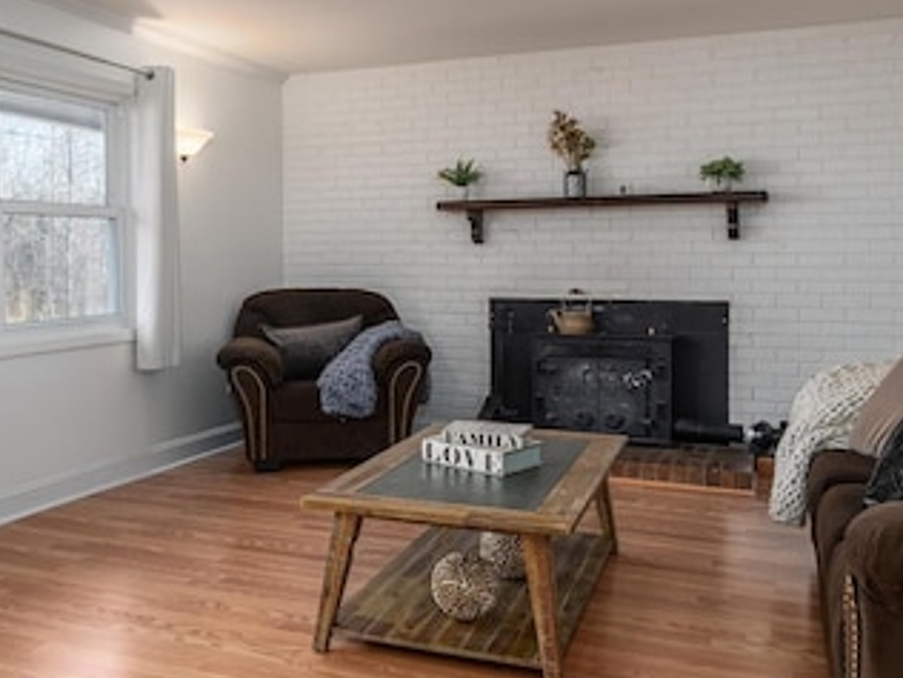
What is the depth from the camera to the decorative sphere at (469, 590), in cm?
277.9
